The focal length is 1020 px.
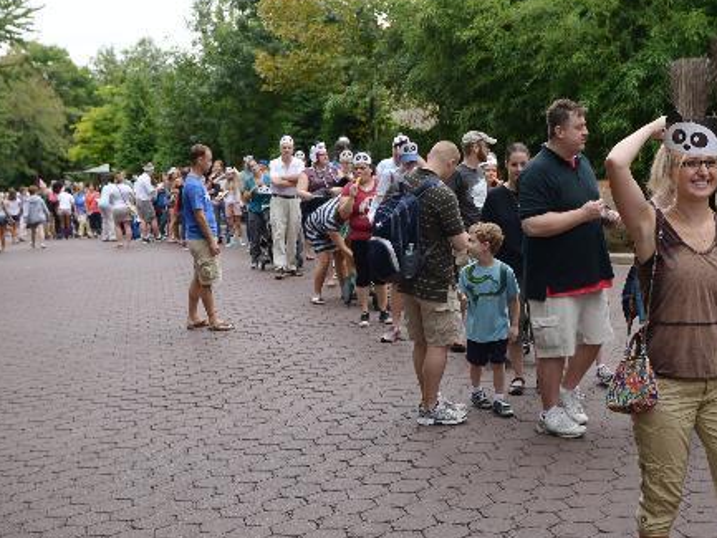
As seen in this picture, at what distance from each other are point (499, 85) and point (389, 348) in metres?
11.0

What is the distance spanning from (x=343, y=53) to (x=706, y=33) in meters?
17.7

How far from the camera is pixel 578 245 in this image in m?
6.12

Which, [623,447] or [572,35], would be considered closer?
[623,447]

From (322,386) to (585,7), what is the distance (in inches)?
417

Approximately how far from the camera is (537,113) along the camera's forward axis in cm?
1908

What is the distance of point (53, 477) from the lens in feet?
21.6

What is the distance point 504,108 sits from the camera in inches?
762

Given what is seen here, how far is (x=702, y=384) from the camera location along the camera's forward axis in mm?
3689

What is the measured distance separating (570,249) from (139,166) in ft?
224

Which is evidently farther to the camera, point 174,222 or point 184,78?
point 184,78

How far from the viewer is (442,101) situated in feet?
70.3

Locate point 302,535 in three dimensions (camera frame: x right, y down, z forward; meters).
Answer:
(-0.28, 1.34, 5.18)

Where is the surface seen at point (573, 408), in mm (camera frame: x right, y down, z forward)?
(1412, 915, 6550)

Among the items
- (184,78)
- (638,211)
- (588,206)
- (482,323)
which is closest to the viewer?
(638,211)

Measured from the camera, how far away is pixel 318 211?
11.3 metres

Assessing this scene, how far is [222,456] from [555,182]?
2778 mm

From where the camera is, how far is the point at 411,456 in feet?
20.8

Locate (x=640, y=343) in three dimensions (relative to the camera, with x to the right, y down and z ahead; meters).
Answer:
(1.06, 0.28, 3.75)

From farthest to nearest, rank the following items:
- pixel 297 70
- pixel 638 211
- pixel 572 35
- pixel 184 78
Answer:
pixel 184 78 > pixel 297 70 > pixel 572 35 > pixel 638 211

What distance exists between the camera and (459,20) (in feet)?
62.8

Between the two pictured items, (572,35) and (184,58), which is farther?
(184,58)

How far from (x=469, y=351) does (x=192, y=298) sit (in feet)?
17.7
